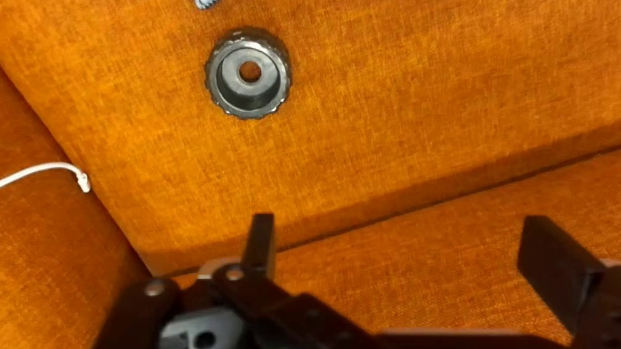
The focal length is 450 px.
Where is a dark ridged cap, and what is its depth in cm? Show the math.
Pixel: (247, 93)
Edges: (248, 27), (248, 118)
Size in the image = 118 - 27 = 91 px
Physical size ≈ 6.4 cm
Depth = focal length × physical size / size in the image = 450 × 6.4 / 91 = 31.6 cm
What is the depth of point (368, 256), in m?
0.38
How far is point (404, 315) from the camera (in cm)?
32.6
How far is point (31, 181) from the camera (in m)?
0.36
